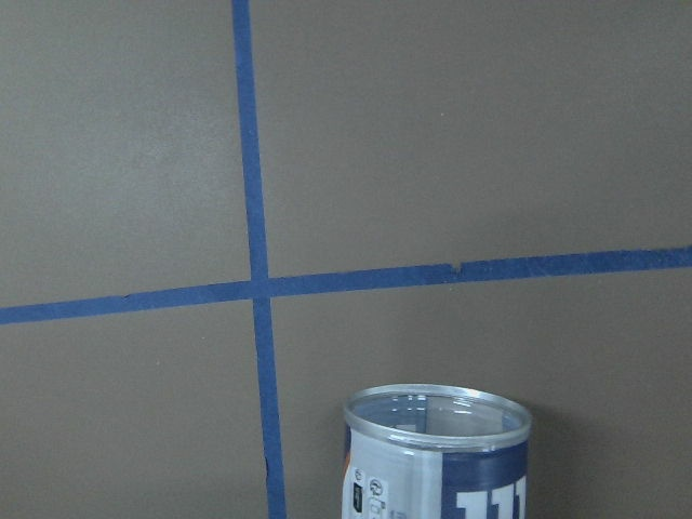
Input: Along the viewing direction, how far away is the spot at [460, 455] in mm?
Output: about 188 mm
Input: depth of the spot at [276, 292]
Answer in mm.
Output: about 269 mm
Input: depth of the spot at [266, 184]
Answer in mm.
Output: about 271 mm
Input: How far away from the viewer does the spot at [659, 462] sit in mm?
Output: about 226 mm
